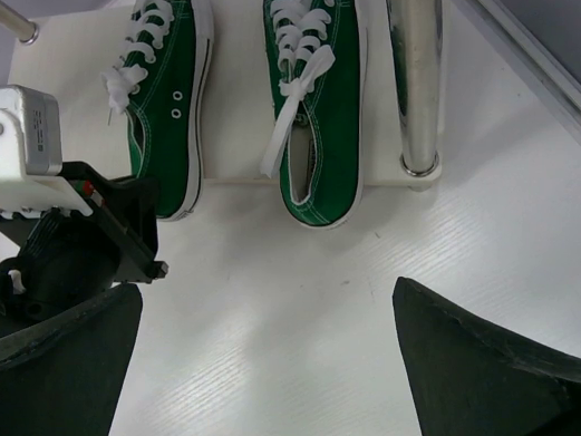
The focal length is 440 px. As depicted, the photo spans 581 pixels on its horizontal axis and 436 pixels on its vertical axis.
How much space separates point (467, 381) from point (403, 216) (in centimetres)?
35.3

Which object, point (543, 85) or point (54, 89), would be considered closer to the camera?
point (543, 85)

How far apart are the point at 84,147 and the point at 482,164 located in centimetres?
41.0

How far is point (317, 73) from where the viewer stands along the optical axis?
320 millimetres

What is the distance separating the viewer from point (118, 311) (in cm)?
12.7

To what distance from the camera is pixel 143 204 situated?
0.323 meters

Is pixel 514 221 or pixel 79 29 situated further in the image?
pixel 79 29

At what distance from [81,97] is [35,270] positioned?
1.055 feet

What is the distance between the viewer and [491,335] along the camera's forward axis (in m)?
0.093

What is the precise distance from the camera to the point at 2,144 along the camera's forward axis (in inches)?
7.86

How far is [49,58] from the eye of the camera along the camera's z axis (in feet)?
1.688

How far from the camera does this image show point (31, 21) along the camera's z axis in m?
0.527

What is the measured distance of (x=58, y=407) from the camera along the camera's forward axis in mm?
92

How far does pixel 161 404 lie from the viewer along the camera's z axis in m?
0.463

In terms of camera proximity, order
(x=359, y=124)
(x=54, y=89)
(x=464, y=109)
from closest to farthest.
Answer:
(x=359, y=124) < (x=464, y=109) < (x=54, y=89)

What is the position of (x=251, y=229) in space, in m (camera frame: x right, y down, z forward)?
(-0.042, 0.012, 0.473)

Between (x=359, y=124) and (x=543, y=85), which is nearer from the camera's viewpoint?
(x=359, y=124)

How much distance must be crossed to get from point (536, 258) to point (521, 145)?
0.106m

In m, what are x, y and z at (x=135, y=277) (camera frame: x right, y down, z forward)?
(-0.106, 0.040, 0.296)

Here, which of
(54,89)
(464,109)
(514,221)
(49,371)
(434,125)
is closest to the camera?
(49,371)

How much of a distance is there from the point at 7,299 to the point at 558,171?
437 mm

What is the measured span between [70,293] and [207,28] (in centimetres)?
28.1

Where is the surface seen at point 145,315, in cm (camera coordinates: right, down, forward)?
(-16.3, 10.9, 48.8)
